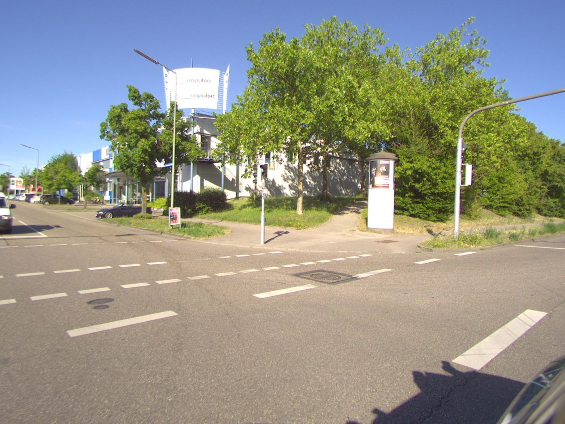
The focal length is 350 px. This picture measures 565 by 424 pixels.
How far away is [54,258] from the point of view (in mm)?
8979

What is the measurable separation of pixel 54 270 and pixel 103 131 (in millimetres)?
20240

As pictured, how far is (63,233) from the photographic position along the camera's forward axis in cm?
1554

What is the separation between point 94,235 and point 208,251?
7129mm

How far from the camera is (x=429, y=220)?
23.6m

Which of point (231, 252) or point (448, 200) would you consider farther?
point (448, 200)

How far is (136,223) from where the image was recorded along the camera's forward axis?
68.6 feet

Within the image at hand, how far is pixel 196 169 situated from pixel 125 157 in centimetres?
1561

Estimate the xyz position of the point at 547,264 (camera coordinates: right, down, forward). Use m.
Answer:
(7.27, 1.39, 10.18)

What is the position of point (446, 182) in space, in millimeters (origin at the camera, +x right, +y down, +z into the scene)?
(10737, -1843, 23791)

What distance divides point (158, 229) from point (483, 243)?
49.7 ft

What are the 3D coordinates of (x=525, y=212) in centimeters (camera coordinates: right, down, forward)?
(2490, 8, 3778)

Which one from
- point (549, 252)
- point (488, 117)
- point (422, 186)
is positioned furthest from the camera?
point (488, 117)

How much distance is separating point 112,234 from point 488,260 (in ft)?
49.2

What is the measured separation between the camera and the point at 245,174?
24658mm

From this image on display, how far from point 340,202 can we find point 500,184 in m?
16.1

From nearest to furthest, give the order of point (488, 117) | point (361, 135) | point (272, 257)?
point (272, 257)
point (361, 135)
point (488, 117)

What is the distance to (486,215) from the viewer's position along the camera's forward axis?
95.9 feet

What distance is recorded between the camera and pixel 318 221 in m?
22.3

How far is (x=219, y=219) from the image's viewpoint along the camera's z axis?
2612cm

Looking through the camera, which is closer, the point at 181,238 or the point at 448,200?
the point at 181,238

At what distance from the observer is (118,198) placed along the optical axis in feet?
162
